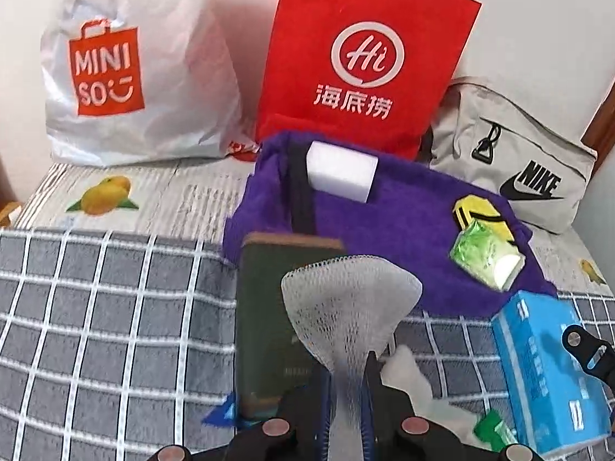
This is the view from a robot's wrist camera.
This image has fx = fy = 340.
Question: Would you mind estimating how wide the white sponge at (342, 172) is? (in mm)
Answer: 76

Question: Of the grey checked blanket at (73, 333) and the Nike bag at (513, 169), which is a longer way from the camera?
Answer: Nike bag

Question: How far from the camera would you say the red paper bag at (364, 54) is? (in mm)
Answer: 327

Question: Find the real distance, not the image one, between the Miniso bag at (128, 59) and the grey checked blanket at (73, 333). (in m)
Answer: 0.239

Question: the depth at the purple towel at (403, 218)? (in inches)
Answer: 15.5

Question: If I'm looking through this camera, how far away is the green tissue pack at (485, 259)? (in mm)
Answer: 342

